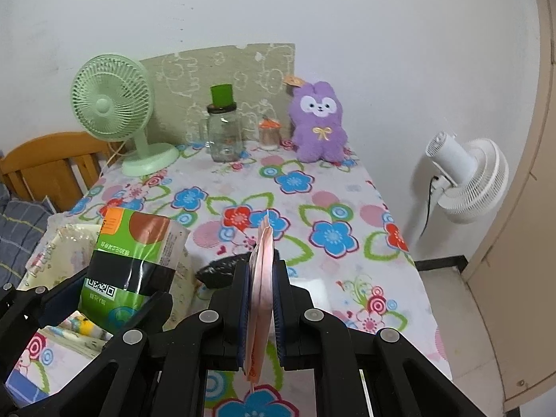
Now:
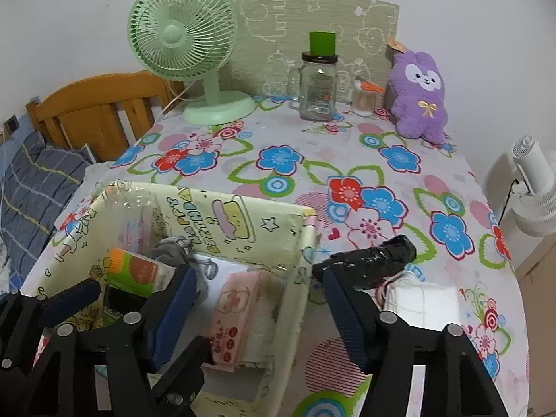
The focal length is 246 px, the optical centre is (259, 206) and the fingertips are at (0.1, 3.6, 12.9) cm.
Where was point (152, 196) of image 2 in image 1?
[89, 232]
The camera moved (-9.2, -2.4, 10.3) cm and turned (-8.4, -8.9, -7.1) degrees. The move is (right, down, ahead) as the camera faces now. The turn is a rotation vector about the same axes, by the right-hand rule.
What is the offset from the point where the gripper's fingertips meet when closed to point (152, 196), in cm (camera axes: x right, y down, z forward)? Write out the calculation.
Match in image 1: (89, 232)
Lens distortion: too large to triangulate
Estimated depth ≈ 20.6 cm
Right of the camera ≈ -9.6 cm
Down from the camera ≈ -0.9 cm
From the fingertips = (right, down, depth) − fingertips = (-9.6, -0.9, 20.6) − (0.1, 3.6, 12.9) = (-9.7, -4.5, 7.7) cm
Between the fingers? no
